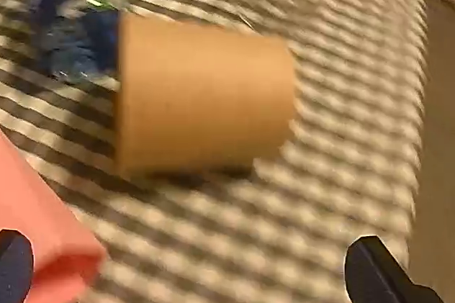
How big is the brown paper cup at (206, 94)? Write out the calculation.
Actual size ~ 7.7 cm
Endpoints: (203, 170), (209, 26)
Size in the image = sqrt((209 - 203)**2 + (170 - 26)**2) = 144 px
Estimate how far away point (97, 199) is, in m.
0.25
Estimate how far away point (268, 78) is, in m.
0.22
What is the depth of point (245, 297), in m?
0.22
